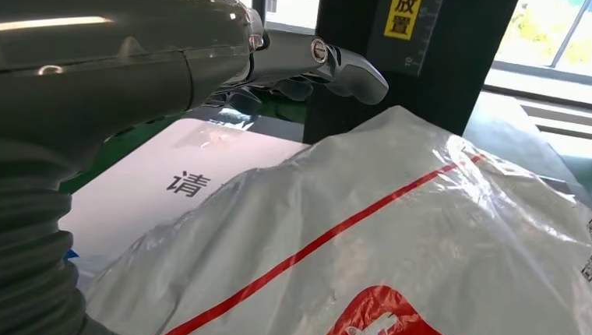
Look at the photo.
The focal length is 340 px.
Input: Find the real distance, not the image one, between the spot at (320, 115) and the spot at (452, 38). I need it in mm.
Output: 136
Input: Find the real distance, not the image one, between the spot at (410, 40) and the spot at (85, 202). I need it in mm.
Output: 289
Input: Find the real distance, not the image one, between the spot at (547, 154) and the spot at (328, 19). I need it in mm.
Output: 343
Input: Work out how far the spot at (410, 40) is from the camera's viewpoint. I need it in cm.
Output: 28.4
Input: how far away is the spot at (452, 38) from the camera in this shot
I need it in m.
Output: 0.274
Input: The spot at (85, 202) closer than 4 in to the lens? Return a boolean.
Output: False
